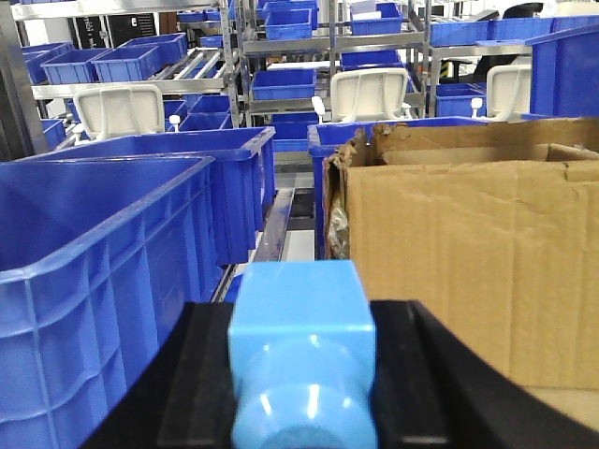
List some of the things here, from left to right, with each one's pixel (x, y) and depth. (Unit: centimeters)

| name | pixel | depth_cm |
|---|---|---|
| large blue plastic bin | [75, 65] | 263.1 |
| large blue plastic bin | [98, 265] | 27.5 |
| white plastic chair | [105, 112] | 209.7 |
| large blue plastic bin | [137, 63] | 261.7 |
| large blue plastic bin | [242, 171] | 63.1 |
| large blue plastic bin | [324, 139] | 94.0 |
| white plastic chair | [372, 94] | 232.2 |
| cardboard box | [494, 227] | 29.8 |
| white plastic chair | [508, 87] | 227.7 |
| large blue plastic bin | [565, 69] | 82.6 |

